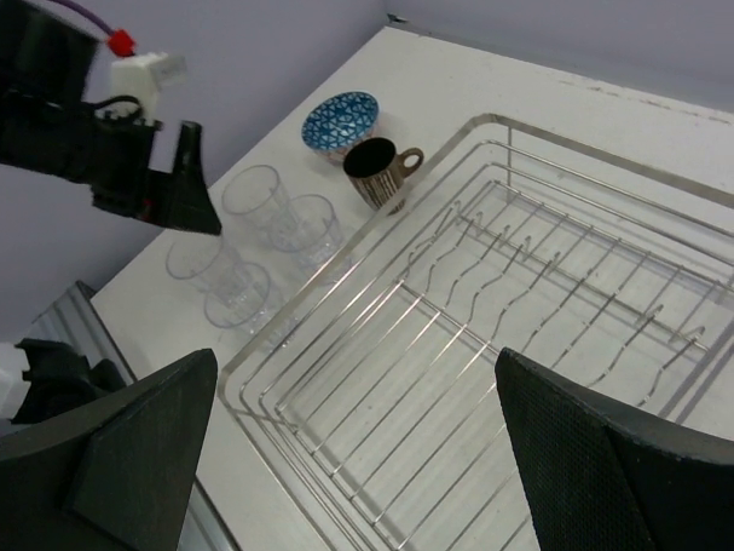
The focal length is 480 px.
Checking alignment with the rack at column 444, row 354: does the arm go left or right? right
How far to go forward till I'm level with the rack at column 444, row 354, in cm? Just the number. 18.4
